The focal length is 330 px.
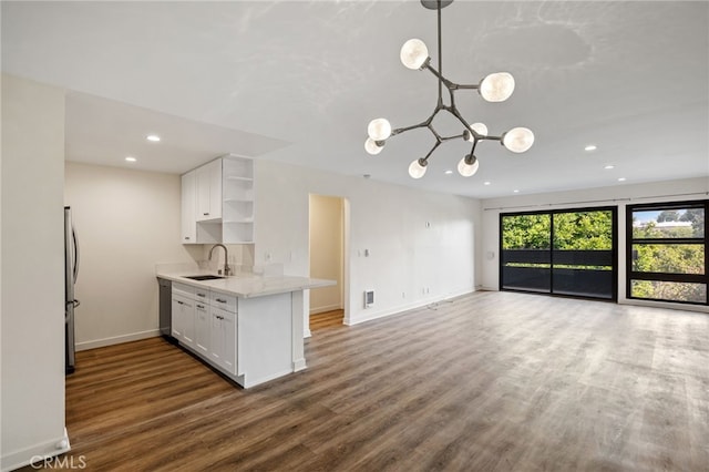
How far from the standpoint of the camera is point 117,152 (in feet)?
12.3

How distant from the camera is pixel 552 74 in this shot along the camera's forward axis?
2176 mm

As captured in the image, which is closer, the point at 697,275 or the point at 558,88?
the point at 558,88

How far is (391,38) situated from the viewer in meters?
1.77

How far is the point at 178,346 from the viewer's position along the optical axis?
4344 mm

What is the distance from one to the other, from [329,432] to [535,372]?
7.70ft

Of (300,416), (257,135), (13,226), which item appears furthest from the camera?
(257,135)

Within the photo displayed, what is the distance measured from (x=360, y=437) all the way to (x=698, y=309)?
7.50m

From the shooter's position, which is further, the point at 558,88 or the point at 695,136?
the point at 695,136

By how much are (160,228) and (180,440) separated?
11.3 feet

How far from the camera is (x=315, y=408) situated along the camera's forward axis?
2723 millimetres

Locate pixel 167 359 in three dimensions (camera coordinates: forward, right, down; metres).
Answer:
(3.86, -2.21, 1.47)

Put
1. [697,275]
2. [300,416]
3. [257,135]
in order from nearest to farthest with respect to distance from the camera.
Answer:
[300,416], [257,135], [697,275]

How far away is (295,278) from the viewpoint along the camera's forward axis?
3963mm

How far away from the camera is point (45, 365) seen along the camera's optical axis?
7.05 feet

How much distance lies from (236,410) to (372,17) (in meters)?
2.94

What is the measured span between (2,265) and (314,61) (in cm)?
229

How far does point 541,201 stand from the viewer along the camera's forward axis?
791cm

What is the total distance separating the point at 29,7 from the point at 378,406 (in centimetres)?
328

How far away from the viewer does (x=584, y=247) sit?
24.5ft

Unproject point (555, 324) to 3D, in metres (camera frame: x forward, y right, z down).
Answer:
(5.39, 3.33, 1.46)

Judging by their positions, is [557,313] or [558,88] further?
[557,313]

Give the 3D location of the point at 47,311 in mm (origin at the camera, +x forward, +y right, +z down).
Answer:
(2156, -2037, 503)
